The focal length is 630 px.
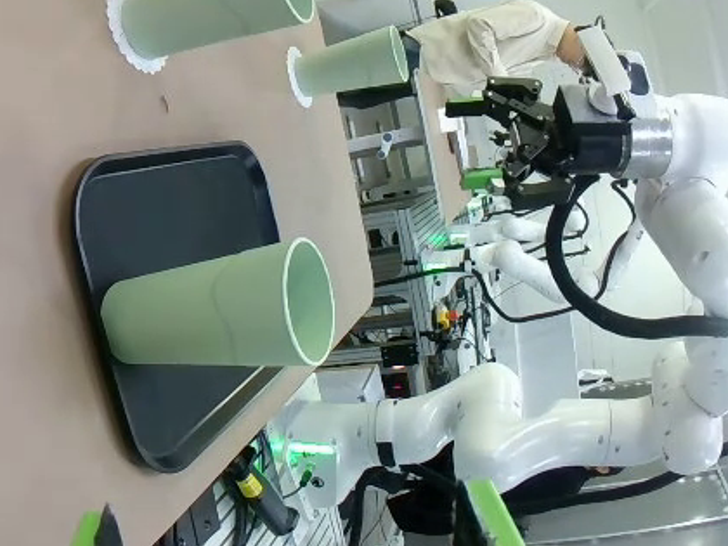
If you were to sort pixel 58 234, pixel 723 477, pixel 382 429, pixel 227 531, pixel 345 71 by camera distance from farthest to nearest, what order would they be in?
1. pixel 723 477
2. pixel 382 429
3. pixel 345 71
4. pixel 227 531
5. pixel 58 234

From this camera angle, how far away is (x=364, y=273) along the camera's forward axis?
1.20 meters

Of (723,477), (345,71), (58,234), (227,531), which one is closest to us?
(58,234)

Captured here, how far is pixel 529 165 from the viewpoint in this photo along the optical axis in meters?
0.59

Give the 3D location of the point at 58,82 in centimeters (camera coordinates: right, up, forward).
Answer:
(-22.4, 14.4, 41.5)

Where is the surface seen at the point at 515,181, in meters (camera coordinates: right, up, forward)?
(0.146, 0.087, 0.586)

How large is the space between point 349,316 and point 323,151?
282 millimetres

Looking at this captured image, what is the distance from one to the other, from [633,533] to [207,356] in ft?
13.63

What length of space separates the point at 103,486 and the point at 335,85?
68.6 centimetres

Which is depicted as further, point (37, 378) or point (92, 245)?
point (92, 245)

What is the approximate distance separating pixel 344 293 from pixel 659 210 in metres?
0.55

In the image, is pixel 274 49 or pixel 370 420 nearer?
pixel 274 49

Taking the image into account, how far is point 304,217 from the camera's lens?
91.5 cm

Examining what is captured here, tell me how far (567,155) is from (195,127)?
37.3 centimetres

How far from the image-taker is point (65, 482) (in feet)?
1.23

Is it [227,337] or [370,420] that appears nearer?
[227,337]

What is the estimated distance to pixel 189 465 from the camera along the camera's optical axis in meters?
0.50

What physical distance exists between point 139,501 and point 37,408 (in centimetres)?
13.3

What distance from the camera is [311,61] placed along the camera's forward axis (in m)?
0.91

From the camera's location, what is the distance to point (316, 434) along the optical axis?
100.7cm

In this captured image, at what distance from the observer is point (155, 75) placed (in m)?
0.55

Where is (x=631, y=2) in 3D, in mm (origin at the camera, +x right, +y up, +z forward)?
(2133, 2085, 4312)

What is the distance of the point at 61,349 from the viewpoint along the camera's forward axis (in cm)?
39.3
